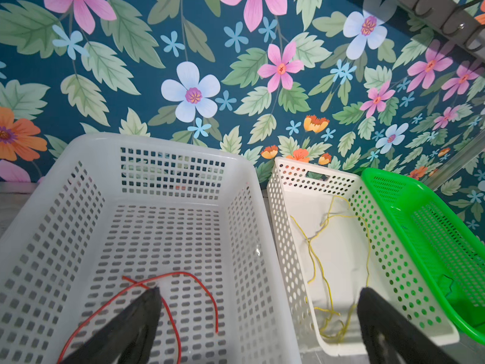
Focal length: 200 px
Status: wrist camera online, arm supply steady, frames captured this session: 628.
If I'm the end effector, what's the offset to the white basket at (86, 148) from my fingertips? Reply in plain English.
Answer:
242 mm left, 2 mm up and 208 mm forward from the fingertips.
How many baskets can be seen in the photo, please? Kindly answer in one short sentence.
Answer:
There are three baskets in view.
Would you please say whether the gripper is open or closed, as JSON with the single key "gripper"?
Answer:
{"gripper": "open"}
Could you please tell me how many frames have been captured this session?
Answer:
628 frames
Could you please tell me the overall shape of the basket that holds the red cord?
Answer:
Roughly rectangular
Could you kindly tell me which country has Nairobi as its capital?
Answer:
Kenya
